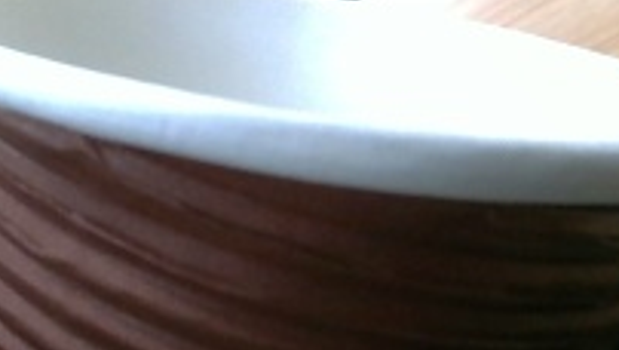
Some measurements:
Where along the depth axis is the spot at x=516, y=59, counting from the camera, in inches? 4.6
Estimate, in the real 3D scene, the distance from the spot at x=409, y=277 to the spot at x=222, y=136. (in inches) 0.7
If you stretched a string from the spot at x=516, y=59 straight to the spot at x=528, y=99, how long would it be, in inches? 0.4
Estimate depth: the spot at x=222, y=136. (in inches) 1.8
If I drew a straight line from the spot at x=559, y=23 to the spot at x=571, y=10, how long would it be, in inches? 0.3
